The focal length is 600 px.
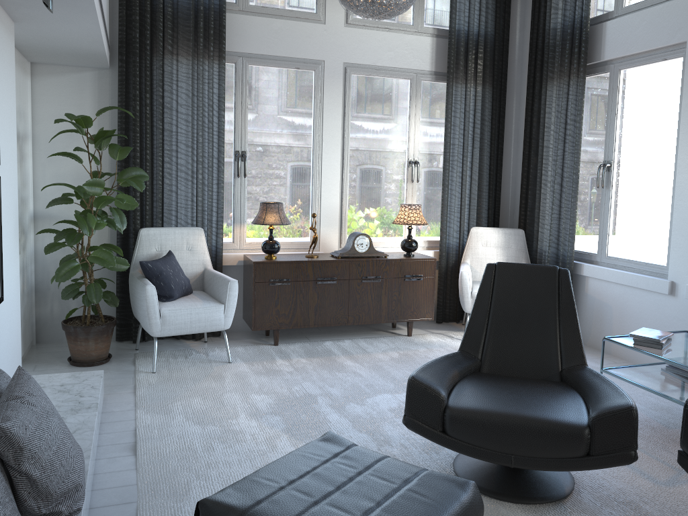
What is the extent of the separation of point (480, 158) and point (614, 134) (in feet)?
3.54

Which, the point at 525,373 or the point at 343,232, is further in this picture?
the point at 343,232

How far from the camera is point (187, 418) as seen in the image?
2.89m

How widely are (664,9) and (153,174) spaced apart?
3536 millimetres

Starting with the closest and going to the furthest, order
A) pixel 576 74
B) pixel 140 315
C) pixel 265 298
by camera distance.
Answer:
pixel 140 315, pixel 265 298, pixel 576 74

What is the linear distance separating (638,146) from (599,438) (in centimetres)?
264

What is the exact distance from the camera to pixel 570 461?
2.08 meters

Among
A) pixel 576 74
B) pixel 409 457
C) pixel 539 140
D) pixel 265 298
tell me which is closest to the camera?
pixel 409 457

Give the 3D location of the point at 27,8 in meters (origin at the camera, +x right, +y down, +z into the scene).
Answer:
(-1.38, -0.99, 2.60)

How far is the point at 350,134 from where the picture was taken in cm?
473

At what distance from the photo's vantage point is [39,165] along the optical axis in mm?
3994

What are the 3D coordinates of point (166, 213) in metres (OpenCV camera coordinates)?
(-1.25, -0.15, 4.18)

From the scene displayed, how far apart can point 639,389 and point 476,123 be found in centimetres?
240

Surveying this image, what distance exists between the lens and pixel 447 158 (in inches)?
191

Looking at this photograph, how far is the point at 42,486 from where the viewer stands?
1704mm

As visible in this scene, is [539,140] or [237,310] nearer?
[237,310]

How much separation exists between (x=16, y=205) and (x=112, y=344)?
1526mm

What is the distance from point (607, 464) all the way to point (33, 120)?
3.86 meters

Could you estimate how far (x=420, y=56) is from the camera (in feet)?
15.9

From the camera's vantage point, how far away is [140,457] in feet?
8.14

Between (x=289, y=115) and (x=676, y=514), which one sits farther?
(x=289, y=115)

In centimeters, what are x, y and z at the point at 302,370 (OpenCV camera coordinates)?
(-26, 84, 366)

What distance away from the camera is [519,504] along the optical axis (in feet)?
7.24
